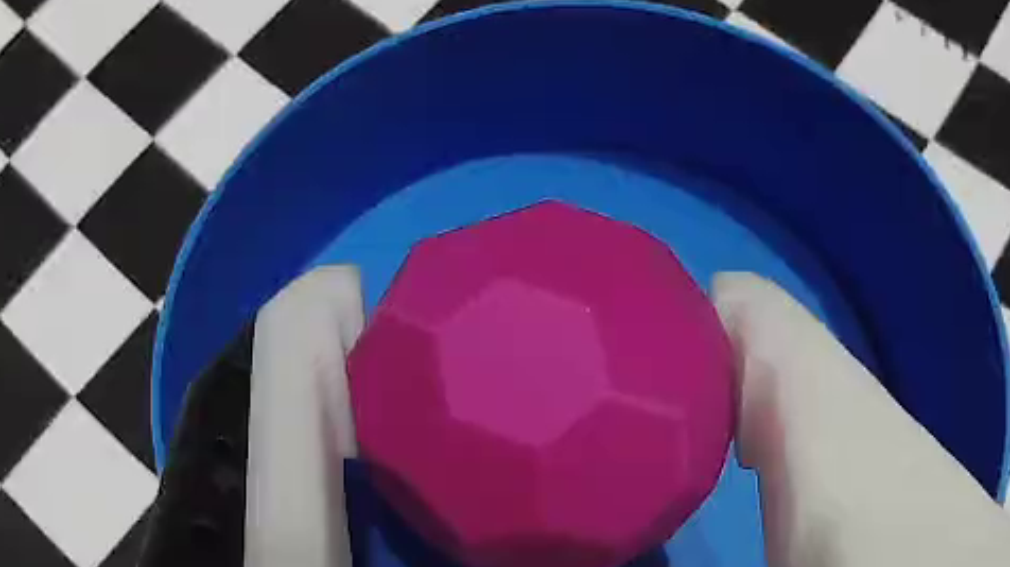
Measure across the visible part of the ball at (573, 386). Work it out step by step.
Actual size ≈ 3.7 cm
Edge pixels: (361, 454), (727, 338)
Size in the image = √((727 - 361)² + (454 - 338)²) = 384 px
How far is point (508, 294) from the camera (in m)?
0.103
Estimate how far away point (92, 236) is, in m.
0.169
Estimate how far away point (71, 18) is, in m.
0.189
